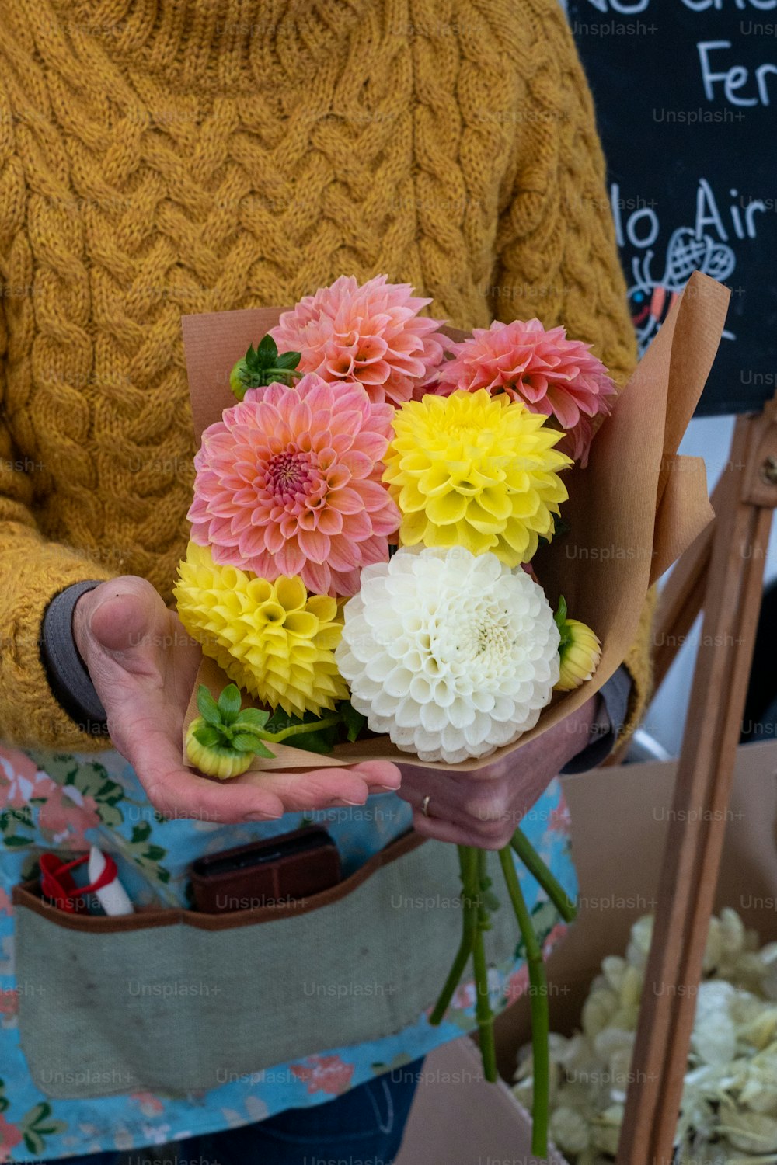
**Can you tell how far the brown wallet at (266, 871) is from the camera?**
~89.3cm

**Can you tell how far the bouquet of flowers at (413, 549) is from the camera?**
~66.1cm

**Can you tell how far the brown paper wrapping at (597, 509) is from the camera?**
~70.7cm

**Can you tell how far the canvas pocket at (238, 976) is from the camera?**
~90.6cm

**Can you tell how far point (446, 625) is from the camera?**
~63.9cm

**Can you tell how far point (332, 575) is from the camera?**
~66.4cm

